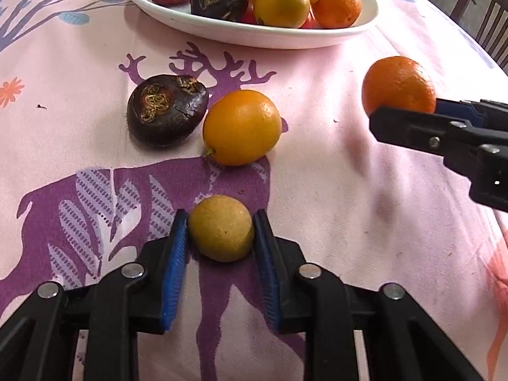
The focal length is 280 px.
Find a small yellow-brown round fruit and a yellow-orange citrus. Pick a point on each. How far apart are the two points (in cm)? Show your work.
Small yellow-brown round fruit: pixel (220, 234), depth ≈ 10.6 cm
Yellow-orange citrus: pixel (241, 127), depth ≈ 12.5 cm
Offset across the image ≈ 4.4 cm
Depth offset = 12.5 - 10.6 = 1.9 cm
Straight-line distance = √(offset across the image² + depth offset²) = √(4.4² + 1.9²) = 4.8 cm
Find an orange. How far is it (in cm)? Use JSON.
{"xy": [397, 84], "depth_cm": 11.6}
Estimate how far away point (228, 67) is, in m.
0.193
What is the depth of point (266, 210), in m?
0.134
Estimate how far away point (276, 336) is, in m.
0.099
